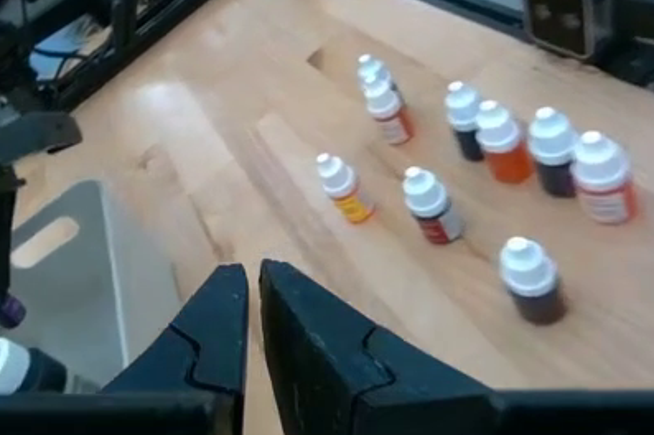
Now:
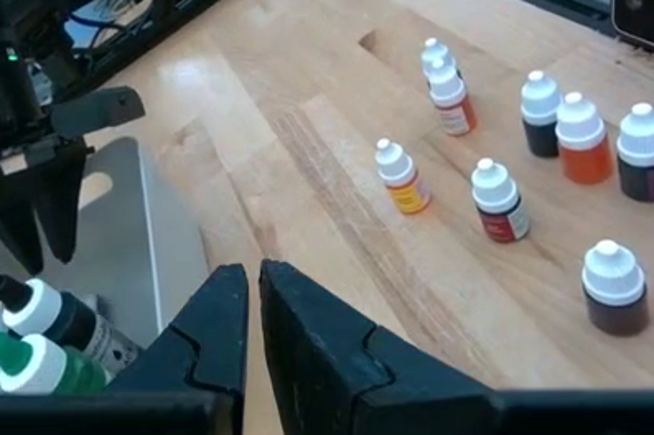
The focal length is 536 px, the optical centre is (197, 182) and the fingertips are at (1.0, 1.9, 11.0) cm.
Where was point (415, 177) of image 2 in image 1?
[357, 187]
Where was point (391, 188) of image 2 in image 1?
[335, 200]
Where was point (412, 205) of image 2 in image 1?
[357, 214]
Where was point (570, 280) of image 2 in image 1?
[499, 276]
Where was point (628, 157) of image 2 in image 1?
[540, 157]
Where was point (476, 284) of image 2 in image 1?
[418, 286]
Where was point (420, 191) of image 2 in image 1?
[363, 201]
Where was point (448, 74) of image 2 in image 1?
[381, 88]
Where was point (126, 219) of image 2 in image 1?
[90, 262]
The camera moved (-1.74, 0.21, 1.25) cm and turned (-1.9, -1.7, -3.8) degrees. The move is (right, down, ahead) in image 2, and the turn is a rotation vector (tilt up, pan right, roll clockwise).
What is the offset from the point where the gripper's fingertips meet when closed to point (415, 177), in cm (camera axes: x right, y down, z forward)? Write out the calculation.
In image 1: (357, 187)
Lens distortion: small
With the camera's turn undone = (357, 187) rotated by (1.9, 1.7, 3.8) degrees = (374, 180)
Parallax in x = 374 - 415 = -41 px
Pixels from centre = 374 - 197 = 177 px
Depth = (focal length * move right - pixels from centre * move ahead) / parallax = (536 * (-1.74) - 177 * 1.25) / (-41) = (-932.64 - 221.25) / (-41) = -1153.89 / (-41) = 28.1 cm
Right of the camera = (x - centre x) * depth / focal length = (415 - 197) * 28.1 / 536 = 11.4 cm
Down from the camera = (y - centre y) * depth / focal length = (177 - 182) * 28.1 / 536 = -0.3 cm
Offset = (right, down, depth) - fingertips = (11.4, -0.3, 28.1) - (1.0, 1.9, 11.0) = (10.4, -2.2, 17.1) cm
If I closed now, would that point be between the fingertips? no
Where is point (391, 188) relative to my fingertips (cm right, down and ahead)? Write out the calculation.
In image 1: (335, 200)
Lens distortion: small
With the camera's turn undone = (335, 200) rotated by (1.9, 1.7, 3.8) degrees = (351, 192)
Parallax in x = 351 - 391 = -40 px
Pixels from centre = 351 - 197 = 154 px
Depth = (focal length * move right - pixels from centre * move ahead) / parallax = (536 * (-1.74) - 154 * 1.25) / (-40) = (-932.64 - 192.5) / (-40) = -1125.14 / (-40) = 28.1 cm
Right of the camera = (x - centre x) * depth / focal length = (391 - 197) * 28.1 / 536 = 10.2 cm
Down from the camera = (y - centre y) * depth / focal length = (188 - 182) * 28.1 / 536 = 0.3 cm
Offset = (right, down, depth) - fingertips = (10.2, 0.3, 28.1) - (1.0, 1.9, 11.0) = (9.2, -1.6, 17.1) cm
If I closed now, would that point be between the fingertips? no
